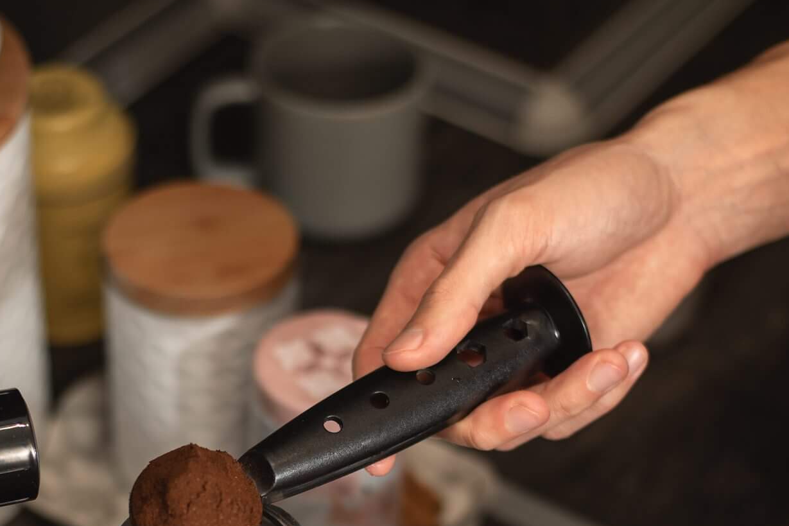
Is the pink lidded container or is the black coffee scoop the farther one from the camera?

the pink lidded container

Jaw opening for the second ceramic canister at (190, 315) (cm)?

roughly 7.3 centimeters

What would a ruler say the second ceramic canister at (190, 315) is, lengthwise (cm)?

roughly 13.6 centimeters

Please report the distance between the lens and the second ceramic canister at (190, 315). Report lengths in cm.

roughly 100.8 centimeters

